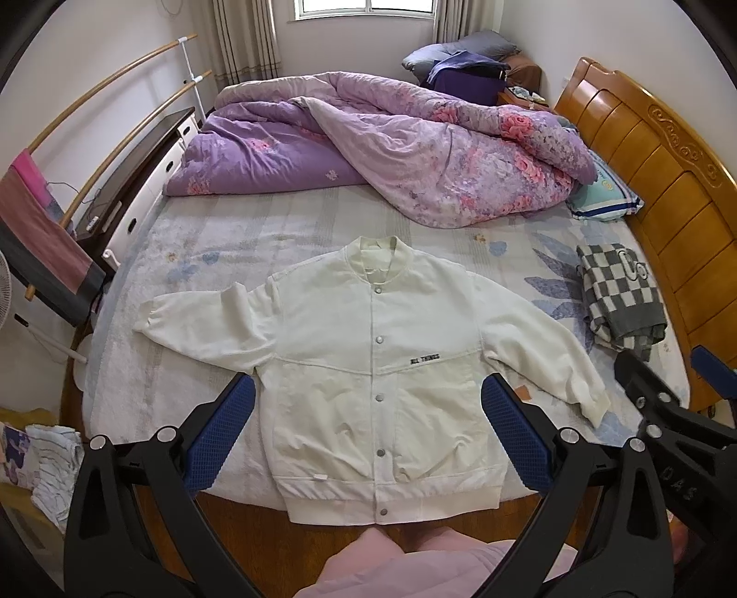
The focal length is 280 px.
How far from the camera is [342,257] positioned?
701 millimetres

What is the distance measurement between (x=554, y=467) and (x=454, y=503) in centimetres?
52.9

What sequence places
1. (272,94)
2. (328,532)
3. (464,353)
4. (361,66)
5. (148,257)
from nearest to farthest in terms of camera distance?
(328,532), (464,353), (148,257), (272,94), (361,66)

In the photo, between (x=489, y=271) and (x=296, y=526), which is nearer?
(x=296, y=526)

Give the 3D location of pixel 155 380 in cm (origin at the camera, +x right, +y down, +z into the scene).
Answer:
(-54.1, 21.4, 53.5)

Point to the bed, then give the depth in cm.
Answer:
(221, 239), 75.8 cm

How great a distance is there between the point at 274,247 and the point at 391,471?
0.63m

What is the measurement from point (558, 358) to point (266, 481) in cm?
72.7

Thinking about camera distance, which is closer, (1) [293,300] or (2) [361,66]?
(1) [293,300]

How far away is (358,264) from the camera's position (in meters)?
0.69

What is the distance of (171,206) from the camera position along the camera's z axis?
32.69 inches

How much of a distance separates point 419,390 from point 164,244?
89.0cm

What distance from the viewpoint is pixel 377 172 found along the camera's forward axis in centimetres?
81.0

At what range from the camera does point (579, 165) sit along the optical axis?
685 millimetres

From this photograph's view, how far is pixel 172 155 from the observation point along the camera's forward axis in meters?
1.56

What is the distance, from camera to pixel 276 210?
81.7 cm

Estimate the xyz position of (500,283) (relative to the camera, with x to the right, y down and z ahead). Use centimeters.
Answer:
(34.9, -3.2, 70.0)

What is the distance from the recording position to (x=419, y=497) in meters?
0.44
